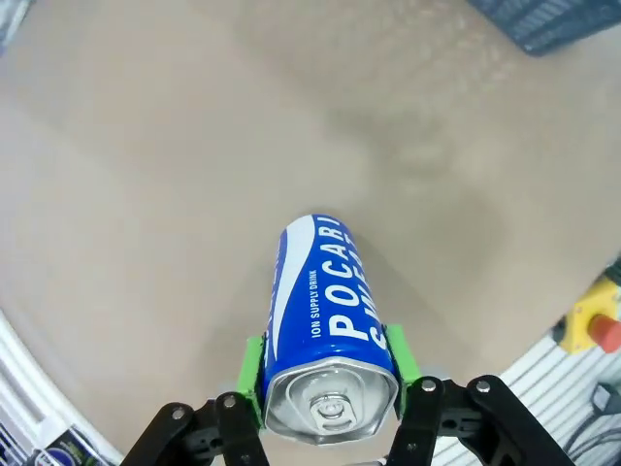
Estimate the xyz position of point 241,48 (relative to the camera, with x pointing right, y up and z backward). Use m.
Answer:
(-0.051, 0.137, -0.226)

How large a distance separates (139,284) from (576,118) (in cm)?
37.9

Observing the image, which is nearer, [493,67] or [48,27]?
[493,67]

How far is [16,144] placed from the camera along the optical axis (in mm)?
260

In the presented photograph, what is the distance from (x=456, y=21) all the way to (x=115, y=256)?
0.326 m

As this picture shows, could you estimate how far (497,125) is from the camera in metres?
0.218

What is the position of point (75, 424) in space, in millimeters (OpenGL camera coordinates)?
(-278, -219, -307)

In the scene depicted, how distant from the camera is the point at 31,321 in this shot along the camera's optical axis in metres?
0.297

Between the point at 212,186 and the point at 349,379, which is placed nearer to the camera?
the point at 349,379

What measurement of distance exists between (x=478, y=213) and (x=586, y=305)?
22.6 cm

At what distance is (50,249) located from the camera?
0.275m

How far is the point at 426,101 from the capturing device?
8.71 inches

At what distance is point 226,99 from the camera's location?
234 millimetres

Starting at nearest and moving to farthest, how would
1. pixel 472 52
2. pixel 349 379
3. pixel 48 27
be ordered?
1. pixel 349 379
2. pixel 472 52
3. pixel 48 27

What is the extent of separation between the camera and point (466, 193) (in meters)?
0.230

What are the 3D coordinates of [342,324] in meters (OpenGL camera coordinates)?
(0.010, -0.029, -0.117)

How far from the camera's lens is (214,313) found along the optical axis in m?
0.265

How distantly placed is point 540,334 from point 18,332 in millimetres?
541

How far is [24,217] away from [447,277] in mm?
393

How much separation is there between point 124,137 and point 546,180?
327 millimetres

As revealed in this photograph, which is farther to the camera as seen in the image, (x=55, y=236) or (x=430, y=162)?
(x=55, y=236)

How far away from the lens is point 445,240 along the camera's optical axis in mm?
237

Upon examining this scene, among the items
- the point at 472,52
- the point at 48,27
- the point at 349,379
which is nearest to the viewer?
the point at 349,379
